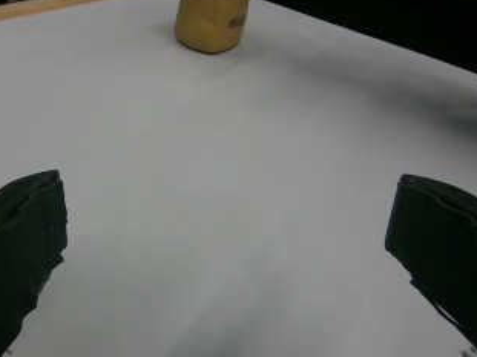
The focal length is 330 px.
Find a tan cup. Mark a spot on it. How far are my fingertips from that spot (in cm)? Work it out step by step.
Where the fingertips would meet: at (223, 195), depth ≈ 11.4 cm
Tan cup: at (212, 16), depth ≈ 34.2 cm
Forward = object depth - fingertip depth = 34.2 - 11.4 = 22.8 cm
Right of the fingertips ≈ 0.8 cm
Down from the fingertips ≈ -17.0 cm
Straight-line distance = sqrt(forward^2 + right^2 + down^2) = sqrt(22.8^2 + 0.8^2 + (-17.0)^2) = 28.5 cm
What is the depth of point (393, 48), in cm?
46.9
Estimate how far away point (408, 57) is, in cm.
45.0
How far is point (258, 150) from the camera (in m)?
0.255
